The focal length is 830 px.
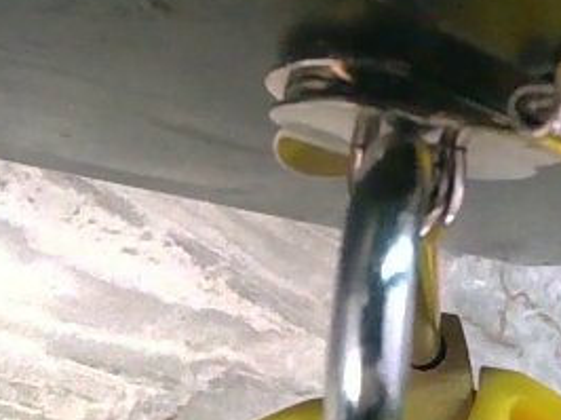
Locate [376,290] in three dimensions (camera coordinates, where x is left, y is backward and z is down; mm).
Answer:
(-7, -61, 6)

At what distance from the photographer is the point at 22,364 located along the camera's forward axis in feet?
0.46

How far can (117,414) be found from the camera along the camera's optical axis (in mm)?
155

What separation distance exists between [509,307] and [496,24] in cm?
21.5

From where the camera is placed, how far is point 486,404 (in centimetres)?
8.3

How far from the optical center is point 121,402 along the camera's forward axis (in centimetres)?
15.5

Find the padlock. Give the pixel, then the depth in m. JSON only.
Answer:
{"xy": [378, 334], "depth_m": 0.060}

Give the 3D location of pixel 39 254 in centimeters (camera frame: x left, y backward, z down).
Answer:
(3.8, -14.0, 0.7)

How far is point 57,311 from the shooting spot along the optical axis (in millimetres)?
144

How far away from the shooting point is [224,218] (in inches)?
6.62

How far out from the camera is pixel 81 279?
0.480ft

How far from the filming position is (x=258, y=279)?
177 mm
